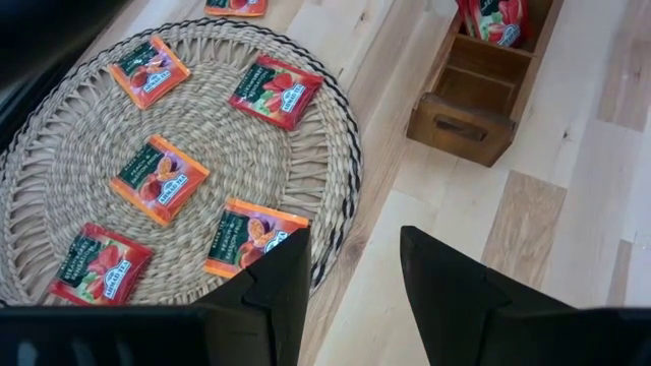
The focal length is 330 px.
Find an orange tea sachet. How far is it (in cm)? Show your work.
Position in the image: (157, 182)
Opposite edges: (137, 205), (180, 152)
Apparent size = √((180 − 137)² + (205 − 152)²) = 68 px
True size ≈ 6.3 cm
Depth = focal length × true size / apparent size = 330 × 6.3 / 68 = 30.6 cm
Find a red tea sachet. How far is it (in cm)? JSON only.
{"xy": [277, 89], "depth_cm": 32.2}
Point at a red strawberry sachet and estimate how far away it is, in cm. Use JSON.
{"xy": [107, 259], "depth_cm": 28.5}
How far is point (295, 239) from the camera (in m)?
0.095
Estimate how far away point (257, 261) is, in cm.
7.9
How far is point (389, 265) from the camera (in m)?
0.268
